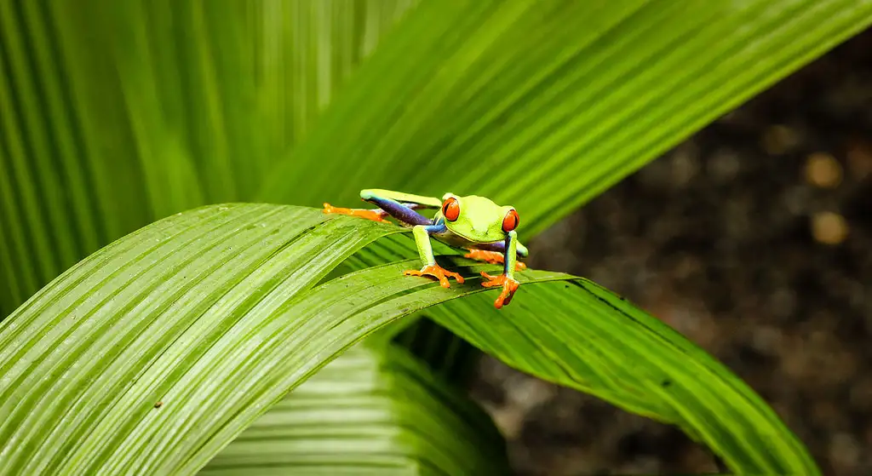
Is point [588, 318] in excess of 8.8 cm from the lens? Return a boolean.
True

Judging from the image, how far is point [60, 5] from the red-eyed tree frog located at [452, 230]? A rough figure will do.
Around 13 cm, point to point.

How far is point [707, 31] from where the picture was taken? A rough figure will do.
Maybe 20 cm.

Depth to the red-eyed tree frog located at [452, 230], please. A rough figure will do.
The camera is 19 cm from the red-eyed tree frog located at [452, 230].

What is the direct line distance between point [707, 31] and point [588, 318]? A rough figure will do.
About 9 cm, straight-line.

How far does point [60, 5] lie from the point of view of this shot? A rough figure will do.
Around 20 cm.

